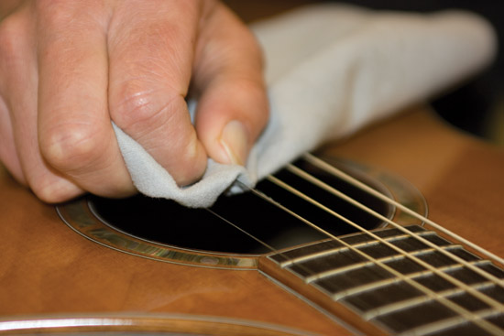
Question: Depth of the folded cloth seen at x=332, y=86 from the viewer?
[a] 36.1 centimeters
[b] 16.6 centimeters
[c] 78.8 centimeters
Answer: a

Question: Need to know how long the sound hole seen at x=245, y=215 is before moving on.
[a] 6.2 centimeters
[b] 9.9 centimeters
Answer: b

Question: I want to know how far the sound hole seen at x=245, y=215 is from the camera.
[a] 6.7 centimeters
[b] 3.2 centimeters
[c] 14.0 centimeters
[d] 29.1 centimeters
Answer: d

